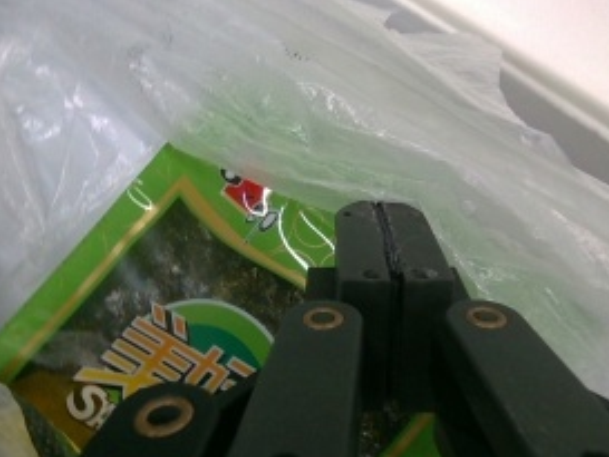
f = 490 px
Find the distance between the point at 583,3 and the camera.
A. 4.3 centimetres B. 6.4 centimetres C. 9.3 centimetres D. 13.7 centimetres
D
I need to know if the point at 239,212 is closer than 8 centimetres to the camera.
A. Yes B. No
B
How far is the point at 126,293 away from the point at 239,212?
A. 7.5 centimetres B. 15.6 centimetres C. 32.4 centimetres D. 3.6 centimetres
D
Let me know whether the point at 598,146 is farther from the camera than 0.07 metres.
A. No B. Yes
B
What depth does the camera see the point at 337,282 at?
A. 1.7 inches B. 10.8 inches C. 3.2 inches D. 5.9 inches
C
